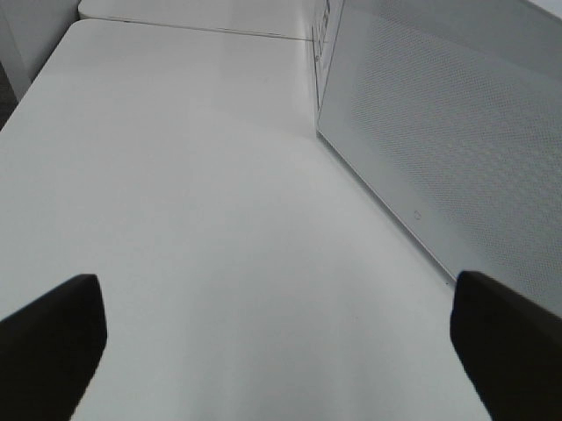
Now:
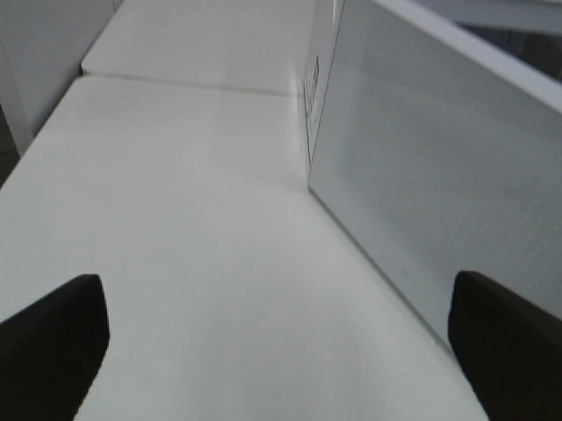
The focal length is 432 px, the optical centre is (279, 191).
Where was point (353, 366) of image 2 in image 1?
[363, 308]
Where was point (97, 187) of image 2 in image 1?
[100, 133]
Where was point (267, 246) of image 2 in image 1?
[275, 191]
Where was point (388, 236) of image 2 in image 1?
[401, 180]
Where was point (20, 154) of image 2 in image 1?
[20, 102]
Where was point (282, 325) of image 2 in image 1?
[291, 269]
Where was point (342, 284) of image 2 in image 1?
[353, 229]
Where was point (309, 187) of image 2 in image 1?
[318, 132]
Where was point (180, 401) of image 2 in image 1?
[190, 341]
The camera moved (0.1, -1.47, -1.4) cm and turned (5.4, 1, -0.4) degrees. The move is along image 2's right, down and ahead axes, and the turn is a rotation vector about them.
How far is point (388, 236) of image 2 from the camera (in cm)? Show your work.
Match in image 1: (401, 180)
Lens distortion: small
With the camera's turn undone = (401, 180) rotated by (-5.4, -1, 0.4) degrees = (393, 222)
Disparity in y = 222 - 236 = -14 px
Pixels from centre = 222 - 191 = 31 px
Depth = (focal length * move down - pixels from centre * move ahead) / disparity = (432 * (-1.47) - 31 * (-1.4)) / (-14) = (-635.04 - (-43.4)) / (-14) = -591.64 / (-14) = 42.3 cm
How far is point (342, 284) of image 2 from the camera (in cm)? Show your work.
Match in image 1: (353, 229)
Lens distortion: small
With the camera's turn undone = (353, 229) rotated by (-5.4, -1, 0.4) degrees = (346, 271)
Disparity in y = 271 - 284 = -13 px
Pixels from centre = 271 - 191 = 80 px
Depth = (focal length * move down - pixels from centre * move ahead) / disparity = (432 * (-1.47) - 80 * (-1.4)) / (-13) = (-635.04 - (-112)) / (-13) = -523.04 / (-13) = 40.2 cm
